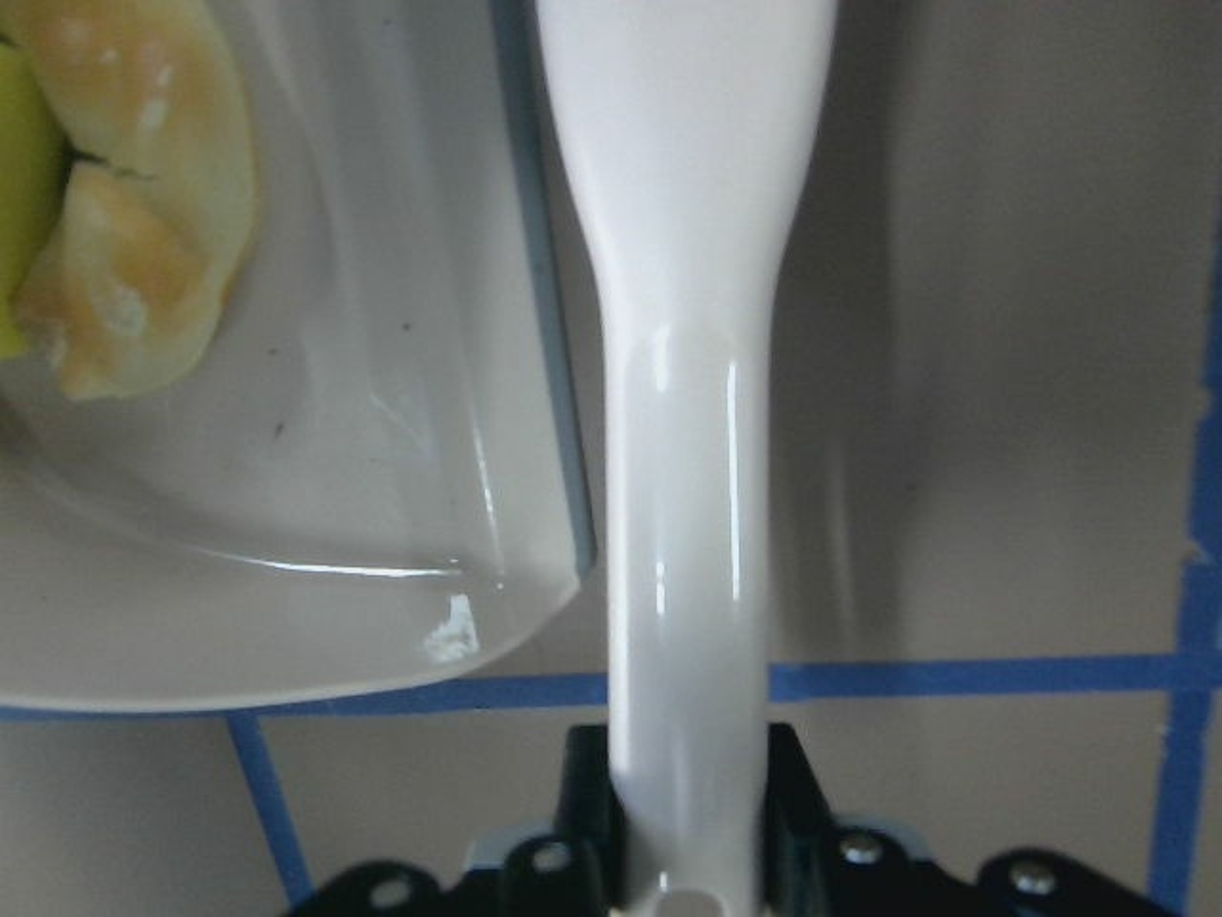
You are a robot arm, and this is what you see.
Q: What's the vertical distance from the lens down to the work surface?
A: 19 centimetres
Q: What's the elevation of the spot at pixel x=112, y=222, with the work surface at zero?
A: 3 centimetres
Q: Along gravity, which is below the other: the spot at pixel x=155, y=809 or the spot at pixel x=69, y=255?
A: the spot at pixel x=155, y=809
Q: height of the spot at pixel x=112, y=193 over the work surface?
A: 3 centimetres
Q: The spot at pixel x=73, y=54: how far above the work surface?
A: 3 centimetres
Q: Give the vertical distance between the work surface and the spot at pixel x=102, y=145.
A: 3 centimetres
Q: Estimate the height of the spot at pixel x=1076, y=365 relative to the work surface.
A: 0 centimetres
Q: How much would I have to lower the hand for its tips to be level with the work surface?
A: 6 centimetres
